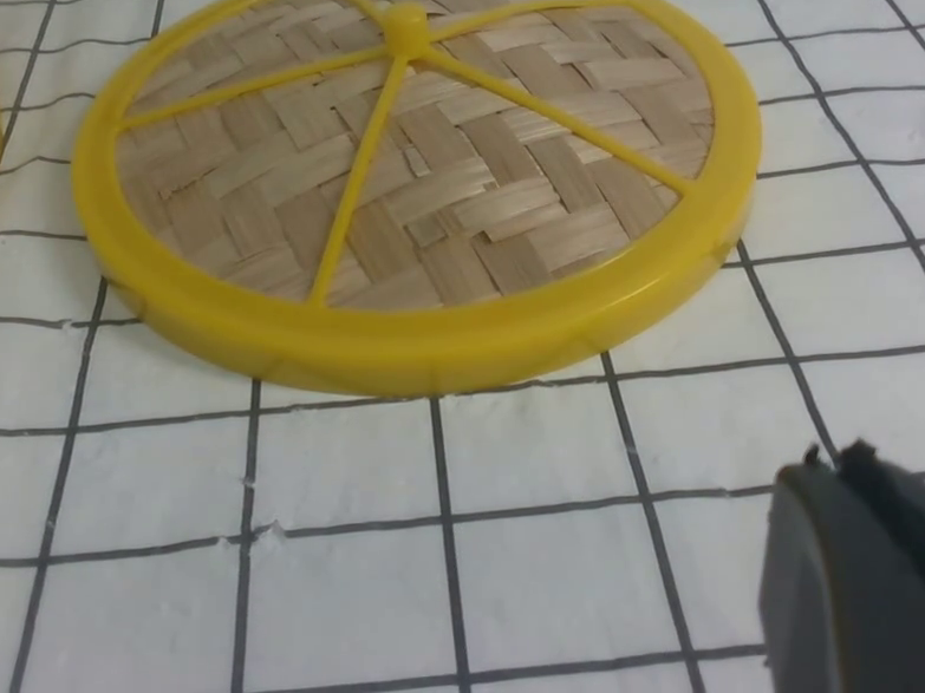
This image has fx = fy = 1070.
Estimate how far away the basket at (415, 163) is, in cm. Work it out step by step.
Real span ≈ 21.3 cm
Edge pixels: (73, 175), (754, 175)
Apparent span = 754 - 73 = 681 px
Depth = focal length × real span / apparent span = 1070 × 21.3 / 681 = 33.5 cm
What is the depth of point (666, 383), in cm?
28.5
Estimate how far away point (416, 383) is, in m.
0.29
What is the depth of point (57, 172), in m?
0.38
